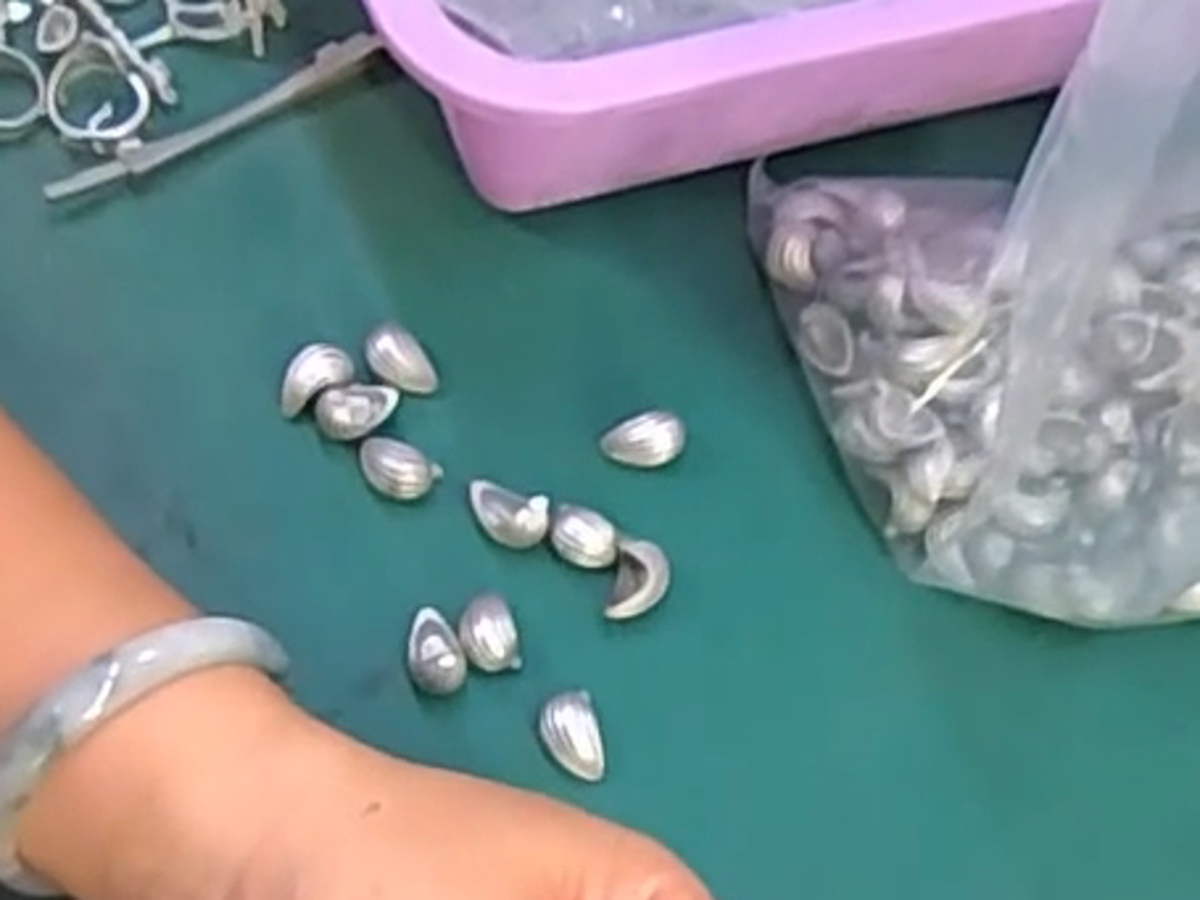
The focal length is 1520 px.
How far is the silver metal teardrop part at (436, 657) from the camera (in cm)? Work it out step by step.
Edge pixels: (420, 607), (450, 697)
Real size ≈ 2.1 cm
Size in the image = √((450 − 420)² + (697 − 607)²) = 95 px
Distance = focal length × real size / size in the image = 1520 × 2.1 / 95 = 33.6 cm
